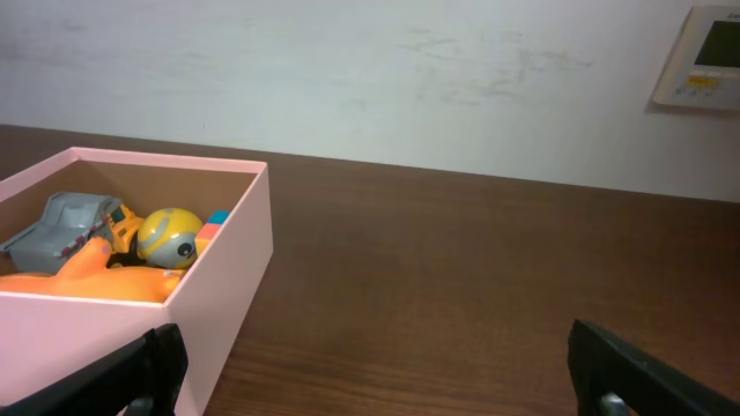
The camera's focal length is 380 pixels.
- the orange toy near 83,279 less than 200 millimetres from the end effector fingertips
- no
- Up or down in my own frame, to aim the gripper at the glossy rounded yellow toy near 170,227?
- down
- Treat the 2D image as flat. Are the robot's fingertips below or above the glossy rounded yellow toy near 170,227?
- below
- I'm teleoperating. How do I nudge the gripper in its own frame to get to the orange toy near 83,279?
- left 192 millimetres; down 78 millimetres; forward 135 millimetres
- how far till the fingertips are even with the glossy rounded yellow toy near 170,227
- ~222 millimetres
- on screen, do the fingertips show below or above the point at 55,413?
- above
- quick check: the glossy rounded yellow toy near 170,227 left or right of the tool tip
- left
